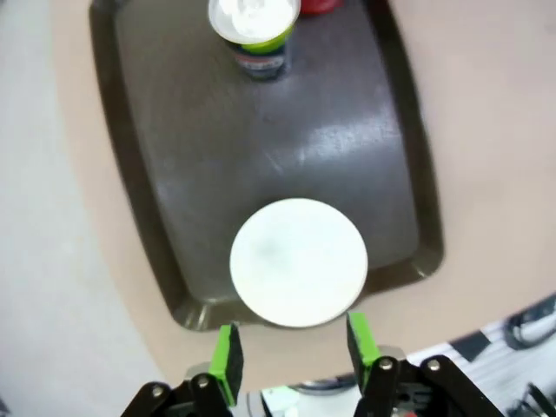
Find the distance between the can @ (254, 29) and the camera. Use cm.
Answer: approx. 15 cm
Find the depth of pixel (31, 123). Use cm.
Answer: approx. 30 cm
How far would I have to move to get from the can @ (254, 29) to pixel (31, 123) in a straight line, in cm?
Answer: approx. 33 cm
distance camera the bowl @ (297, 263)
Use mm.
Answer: approx. 237 mm
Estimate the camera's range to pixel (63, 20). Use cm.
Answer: approx. 26 cm
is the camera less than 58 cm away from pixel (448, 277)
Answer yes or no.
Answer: yes
